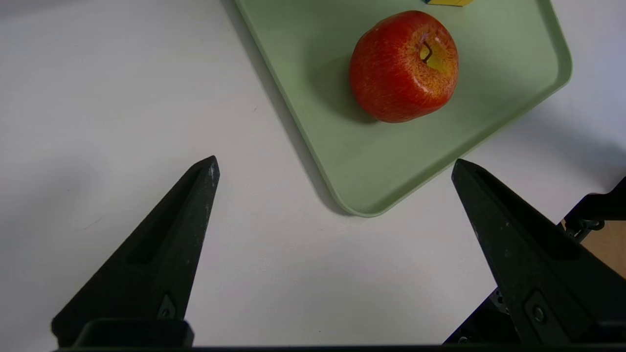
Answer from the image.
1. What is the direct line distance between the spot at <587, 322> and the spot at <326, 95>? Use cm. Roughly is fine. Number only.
22
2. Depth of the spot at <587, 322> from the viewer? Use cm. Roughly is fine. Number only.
6
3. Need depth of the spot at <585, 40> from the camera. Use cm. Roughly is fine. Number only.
43
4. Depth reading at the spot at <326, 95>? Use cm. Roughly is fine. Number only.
26
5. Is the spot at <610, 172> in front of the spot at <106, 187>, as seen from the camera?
Nope
